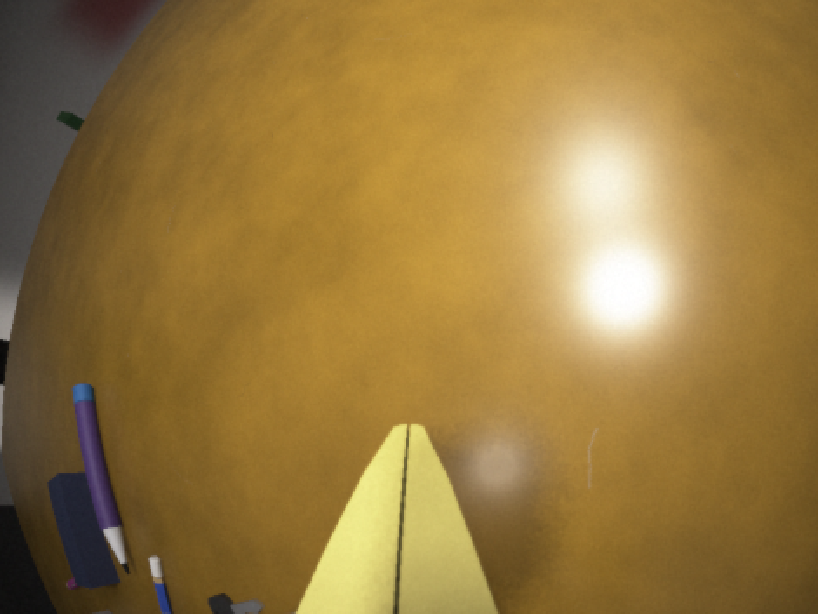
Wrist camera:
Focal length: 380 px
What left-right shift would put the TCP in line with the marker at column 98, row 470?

I'd say 21.3 cm left.

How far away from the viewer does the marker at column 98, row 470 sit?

That's 15.5 cm.

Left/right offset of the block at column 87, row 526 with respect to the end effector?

24.8 cm left, roughly.

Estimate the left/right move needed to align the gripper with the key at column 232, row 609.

Probably 9.0 cm left.

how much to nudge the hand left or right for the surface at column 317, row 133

It's 4.7 cm left.

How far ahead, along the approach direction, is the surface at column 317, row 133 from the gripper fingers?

About 11.1 cm, forward only.

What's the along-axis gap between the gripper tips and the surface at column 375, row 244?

Looks like 6.1 cm.

